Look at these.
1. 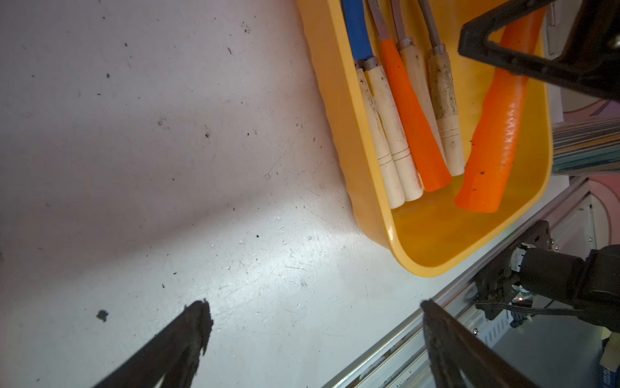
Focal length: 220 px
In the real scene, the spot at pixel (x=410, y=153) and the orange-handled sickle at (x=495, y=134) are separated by 6.8 cm, point to point.
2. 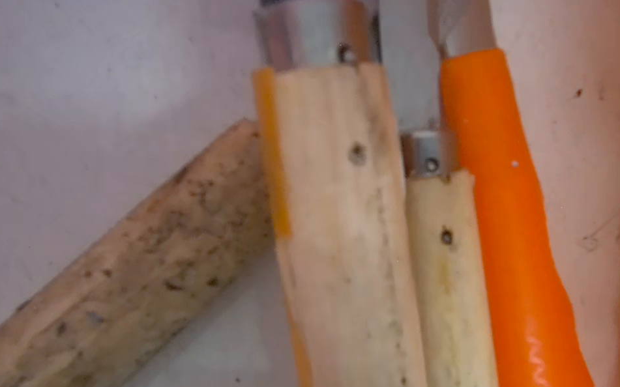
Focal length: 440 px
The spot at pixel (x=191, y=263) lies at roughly 8.3 cm from the camera.
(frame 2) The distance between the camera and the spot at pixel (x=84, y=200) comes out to 9.9 cm.
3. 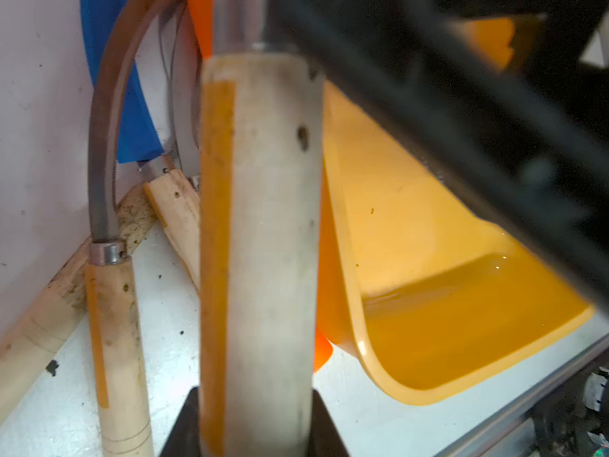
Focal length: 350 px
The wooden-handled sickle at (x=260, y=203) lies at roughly 5.4 cm from the camera.
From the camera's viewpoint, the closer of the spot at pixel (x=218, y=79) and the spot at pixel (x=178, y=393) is the spot at pixel (x=218, y=79).
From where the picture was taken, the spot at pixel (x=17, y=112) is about 15.4 cm away.
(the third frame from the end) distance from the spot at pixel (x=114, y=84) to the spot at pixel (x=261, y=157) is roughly 10.5 cm
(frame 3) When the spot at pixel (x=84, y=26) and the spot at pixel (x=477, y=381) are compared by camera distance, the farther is the spot at pixel (x=477, y=381).
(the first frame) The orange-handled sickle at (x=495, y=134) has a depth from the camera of 15.8 cm.
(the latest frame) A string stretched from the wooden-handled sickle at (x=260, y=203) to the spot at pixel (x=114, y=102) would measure 13.4 cm.
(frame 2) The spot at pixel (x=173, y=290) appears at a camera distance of 8.3 cm.
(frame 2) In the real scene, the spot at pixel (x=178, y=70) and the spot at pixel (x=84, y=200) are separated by 3.2 cm, point to point.
